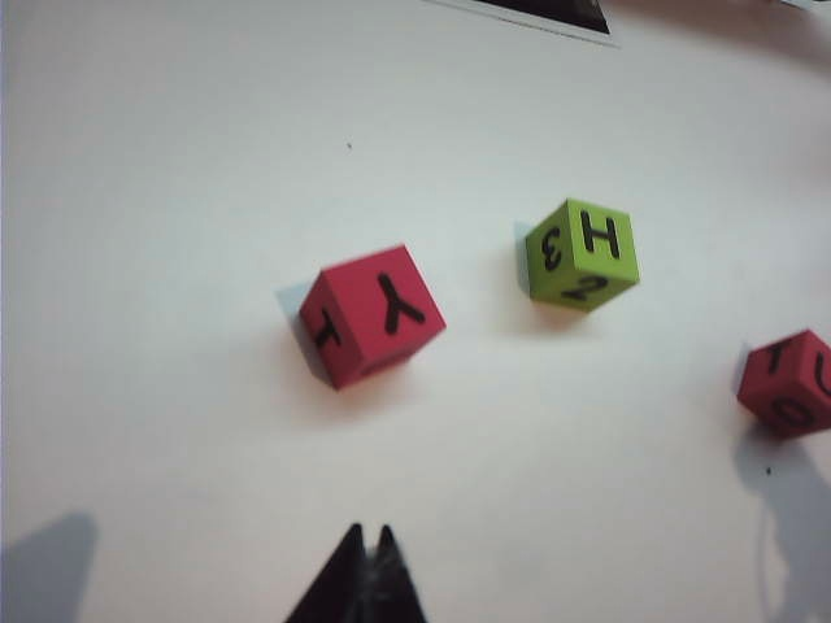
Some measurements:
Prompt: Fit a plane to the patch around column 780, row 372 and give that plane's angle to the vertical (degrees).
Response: 2 deg

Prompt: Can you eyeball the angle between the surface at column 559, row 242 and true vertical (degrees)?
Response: 1 deg

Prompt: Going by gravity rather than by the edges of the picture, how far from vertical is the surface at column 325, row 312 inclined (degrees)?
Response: 0 deg

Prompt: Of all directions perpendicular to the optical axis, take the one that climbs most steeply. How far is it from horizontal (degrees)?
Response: 33 deg

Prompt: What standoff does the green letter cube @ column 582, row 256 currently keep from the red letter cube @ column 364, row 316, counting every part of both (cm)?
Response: 10 centimeters

